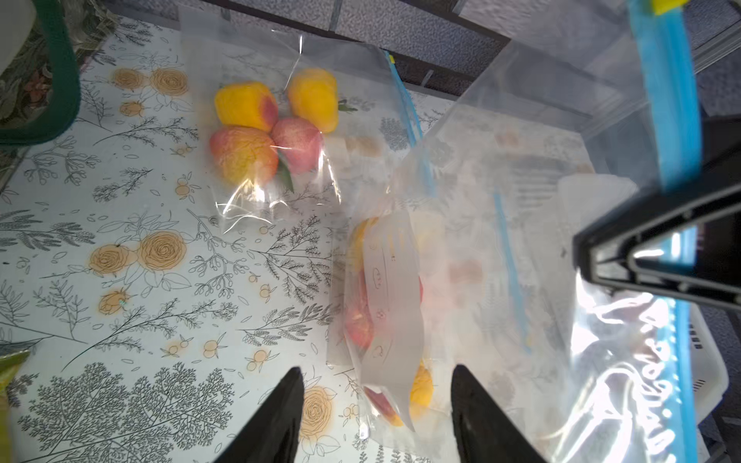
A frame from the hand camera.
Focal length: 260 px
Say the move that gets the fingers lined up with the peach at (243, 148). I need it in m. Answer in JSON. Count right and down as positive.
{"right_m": -0.136, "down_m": -0.037}
